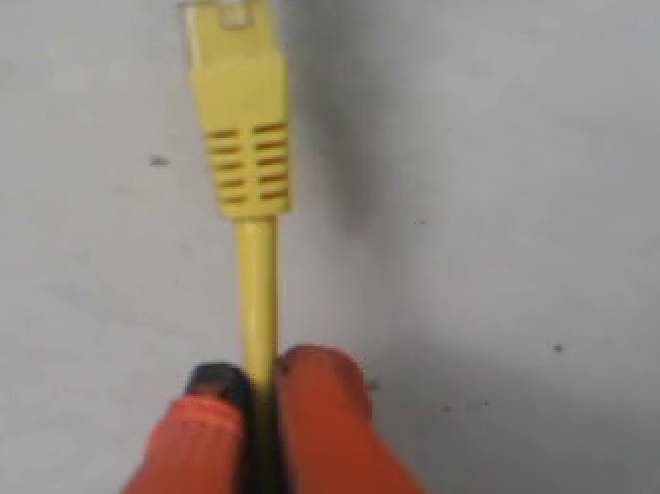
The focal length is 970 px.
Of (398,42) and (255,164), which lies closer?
(255,164)

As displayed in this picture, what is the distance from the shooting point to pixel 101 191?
0.14 m

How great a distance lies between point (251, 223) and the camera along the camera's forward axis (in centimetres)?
11.2

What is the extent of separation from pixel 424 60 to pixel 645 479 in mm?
83

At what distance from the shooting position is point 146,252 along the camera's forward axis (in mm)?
142

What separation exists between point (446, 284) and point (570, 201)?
0.02 meters

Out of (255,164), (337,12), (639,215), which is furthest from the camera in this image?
(639,215)

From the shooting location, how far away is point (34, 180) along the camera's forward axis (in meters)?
0.14

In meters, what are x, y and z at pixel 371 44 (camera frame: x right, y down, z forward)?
(0.006, -0.029, 0.138)

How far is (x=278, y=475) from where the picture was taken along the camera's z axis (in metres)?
0.10

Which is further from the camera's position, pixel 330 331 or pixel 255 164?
pixel 330 331

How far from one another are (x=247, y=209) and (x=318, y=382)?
21 mm

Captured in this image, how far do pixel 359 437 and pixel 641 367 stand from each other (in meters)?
0.08

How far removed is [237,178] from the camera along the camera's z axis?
0.358 feet

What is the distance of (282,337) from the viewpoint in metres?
0.15

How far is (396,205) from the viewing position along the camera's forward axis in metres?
0.15

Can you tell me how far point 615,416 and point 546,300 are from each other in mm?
25

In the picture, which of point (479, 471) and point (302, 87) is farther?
point (479, 471)

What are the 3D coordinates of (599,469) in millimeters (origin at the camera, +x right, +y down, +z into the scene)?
(45, 37, 171)

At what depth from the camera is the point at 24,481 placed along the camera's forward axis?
0.496 ft

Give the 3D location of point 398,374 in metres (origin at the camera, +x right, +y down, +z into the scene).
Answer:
(0.011, 0.020, 0.157)

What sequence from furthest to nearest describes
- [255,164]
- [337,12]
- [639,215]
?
[639,215]
[337,12]
[255,164]
